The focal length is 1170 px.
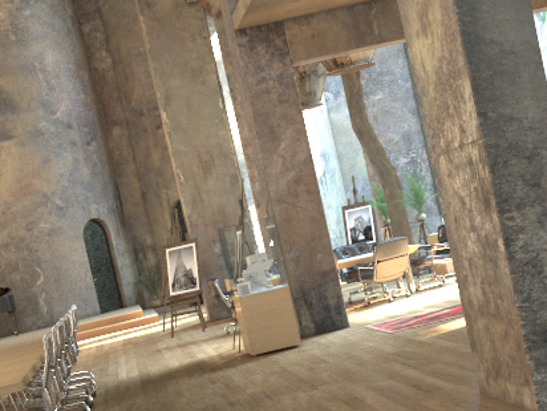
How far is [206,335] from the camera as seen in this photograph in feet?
60.0

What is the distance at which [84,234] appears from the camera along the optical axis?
2804 cm

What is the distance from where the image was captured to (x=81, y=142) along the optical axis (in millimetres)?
28287

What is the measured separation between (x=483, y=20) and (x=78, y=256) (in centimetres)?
2164

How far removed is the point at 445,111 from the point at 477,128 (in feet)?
1.84

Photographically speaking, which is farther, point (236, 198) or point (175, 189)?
point (175, 189)

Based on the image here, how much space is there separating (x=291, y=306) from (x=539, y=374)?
679 cm

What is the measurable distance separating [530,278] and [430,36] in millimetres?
1654

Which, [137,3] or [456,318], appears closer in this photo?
[456,318]

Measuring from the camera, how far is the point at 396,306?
16.0 m

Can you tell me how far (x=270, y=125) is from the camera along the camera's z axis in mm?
14515

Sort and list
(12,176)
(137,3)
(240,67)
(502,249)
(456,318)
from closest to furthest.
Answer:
(502,249) → (456,318) → (240,67) → (137,3) → (12,176)

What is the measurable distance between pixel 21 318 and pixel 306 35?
1477 centimetres

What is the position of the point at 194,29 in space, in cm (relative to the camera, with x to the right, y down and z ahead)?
(-144, -313, 2148)

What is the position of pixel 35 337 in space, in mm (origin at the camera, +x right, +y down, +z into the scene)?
(-2927, 1610, 14118)

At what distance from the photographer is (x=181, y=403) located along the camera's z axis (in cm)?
1078

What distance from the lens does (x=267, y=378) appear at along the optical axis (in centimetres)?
1126

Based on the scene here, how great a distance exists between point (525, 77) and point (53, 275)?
70.7 feet

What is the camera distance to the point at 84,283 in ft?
90.6

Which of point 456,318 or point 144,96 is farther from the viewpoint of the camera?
point 144,96

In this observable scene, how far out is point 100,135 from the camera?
95.3ft

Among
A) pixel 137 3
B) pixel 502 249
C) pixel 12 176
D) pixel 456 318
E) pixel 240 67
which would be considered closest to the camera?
pixel 502 249

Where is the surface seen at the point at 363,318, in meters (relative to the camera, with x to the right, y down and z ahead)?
(1.17, 1.49, 15.31)
